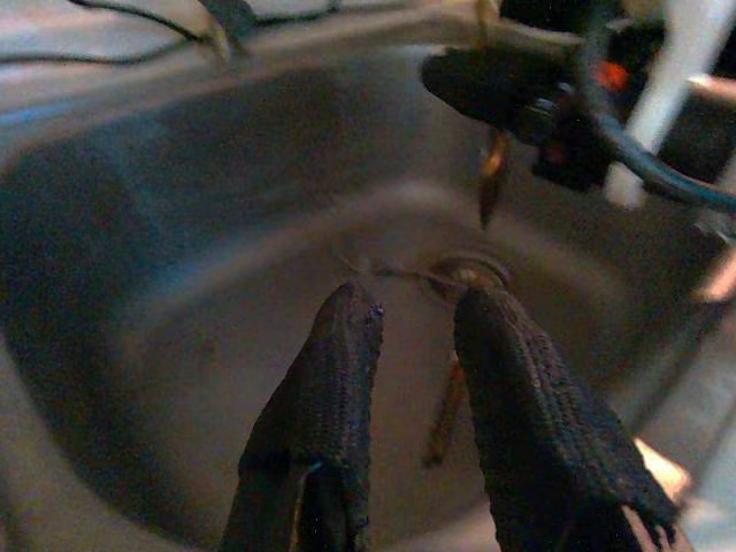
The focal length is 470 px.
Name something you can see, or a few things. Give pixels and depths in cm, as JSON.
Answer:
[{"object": "drain", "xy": [465, 274], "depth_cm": 50.2}]

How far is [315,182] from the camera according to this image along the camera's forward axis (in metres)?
0.49

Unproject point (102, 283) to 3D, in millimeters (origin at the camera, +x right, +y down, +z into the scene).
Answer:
(-202, 3, 345)

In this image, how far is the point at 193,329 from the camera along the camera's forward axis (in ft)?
1.33

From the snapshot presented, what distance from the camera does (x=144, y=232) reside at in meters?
0.37

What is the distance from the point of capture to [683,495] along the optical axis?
0.14 meters

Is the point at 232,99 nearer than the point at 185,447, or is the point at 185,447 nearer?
the point at 185,447

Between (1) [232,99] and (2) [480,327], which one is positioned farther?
(1) [232,99]

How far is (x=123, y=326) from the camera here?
1.192ft

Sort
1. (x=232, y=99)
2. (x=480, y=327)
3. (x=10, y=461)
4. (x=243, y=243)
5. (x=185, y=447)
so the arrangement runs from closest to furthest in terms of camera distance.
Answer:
1. (x=480, y=327)
2. (x=10, y=461)
3. (x=185, y=447)
4. (x=232, y=99)
5. (x=243, y=243)

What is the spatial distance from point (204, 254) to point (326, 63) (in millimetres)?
211

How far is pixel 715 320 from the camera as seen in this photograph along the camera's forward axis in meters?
0.19

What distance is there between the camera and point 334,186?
1.665 ft

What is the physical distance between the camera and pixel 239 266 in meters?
0.46

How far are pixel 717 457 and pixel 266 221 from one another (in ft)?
1.32

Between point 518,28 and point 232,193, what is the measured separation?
359 mm

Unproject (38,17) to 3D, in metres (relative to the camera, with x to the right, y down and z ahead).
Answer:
(-0.250, -0.195, 0.343)

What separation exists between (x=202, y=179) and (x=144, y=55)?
0.375 feet
